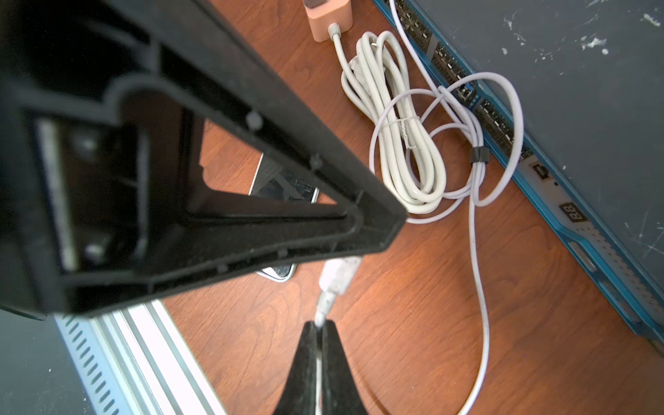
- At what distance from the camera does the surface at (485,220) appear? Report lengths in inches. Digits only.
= 8.5
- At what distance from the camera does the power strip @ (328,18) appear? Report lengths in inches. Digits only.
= 10.3
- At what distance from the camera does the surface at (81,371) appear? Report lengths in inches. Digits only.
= 10.9
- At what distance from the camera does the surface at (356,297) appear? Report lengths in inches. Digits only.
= 8.9
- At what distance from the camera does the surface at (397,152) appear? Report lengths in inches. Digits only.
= 8.3
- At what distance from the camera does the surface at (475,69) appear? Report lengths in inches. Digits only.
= 7.8
